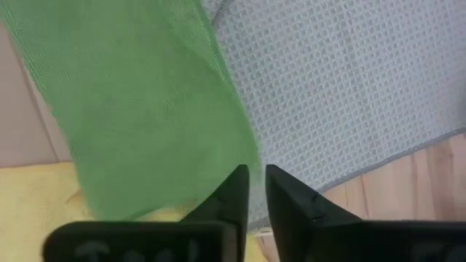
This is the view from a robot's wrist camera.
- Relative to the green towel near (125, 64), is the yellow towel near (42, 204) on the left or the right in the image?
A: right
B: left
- B
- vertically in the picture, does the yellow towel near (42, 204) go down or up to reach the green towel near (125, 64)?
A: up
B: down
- A
